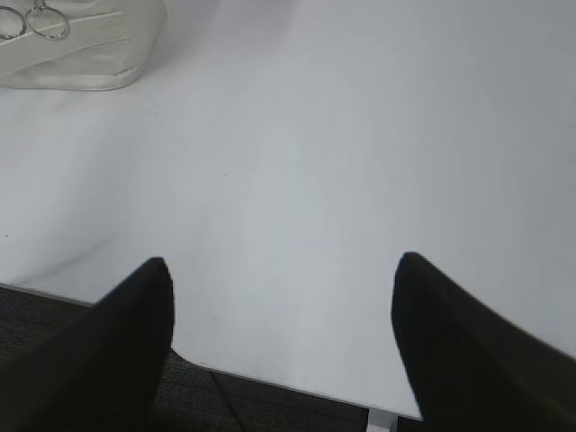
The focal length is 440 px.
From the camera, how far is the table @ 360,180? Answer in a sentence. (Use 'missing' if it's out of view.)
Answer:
It's 0.351 metres away.
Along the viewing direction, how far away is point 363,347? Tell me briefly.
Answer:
Looks like 0.288 metres.
